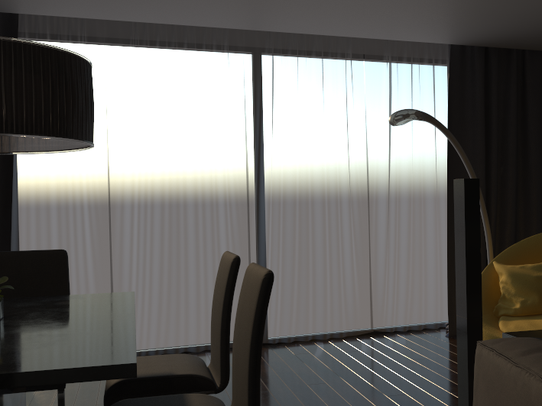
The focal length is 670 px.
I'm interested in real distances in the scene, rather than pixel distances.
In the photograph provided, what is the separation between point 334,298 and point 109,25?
9.43 ft

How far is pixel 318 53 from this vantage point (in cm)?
575

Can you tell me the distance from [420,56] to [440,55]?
0.19 meters

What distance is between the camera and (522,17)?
479cm

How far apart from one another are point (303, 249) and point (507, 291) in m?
1.87

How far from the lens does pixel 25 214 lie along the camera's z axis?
5074 mm

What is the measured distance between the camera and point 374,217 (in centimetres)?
595

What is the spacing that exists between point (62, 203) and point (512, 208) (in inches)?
150

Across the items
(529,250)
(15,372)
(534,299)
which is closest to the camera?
(15,372)

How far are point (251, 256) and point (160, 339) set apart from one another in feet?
3.19

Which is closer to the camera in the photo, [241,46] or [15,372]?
[15,372]

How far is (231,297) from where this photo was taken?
9.31 feet

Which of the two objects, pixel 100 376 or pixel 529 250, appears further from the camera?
pixel 529 250

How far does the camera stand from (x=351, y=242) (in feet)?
19.0

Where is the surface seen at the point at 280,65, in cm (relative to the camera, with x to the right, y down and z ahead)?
(9, -116, 566)

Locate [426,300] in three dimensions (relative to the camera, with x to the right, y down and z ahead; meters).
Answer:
(1.43, 0.90, 6.09)

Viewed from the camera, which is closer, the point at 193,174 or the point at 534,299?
the point at 534,299

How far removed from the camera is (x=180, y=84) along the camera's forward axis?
5.46 m

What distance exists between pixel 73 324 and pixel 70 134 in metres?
0.68

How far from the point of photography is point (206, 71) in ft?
17.9

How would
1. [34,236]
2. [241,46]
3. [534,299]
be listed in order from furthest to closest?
1. [241,46]
2. [34,236]
3. [534,299]

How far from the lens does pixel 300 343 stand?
5684mm

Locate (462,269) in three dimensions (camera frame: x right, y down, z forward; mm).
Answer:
(800, 277, 2768)
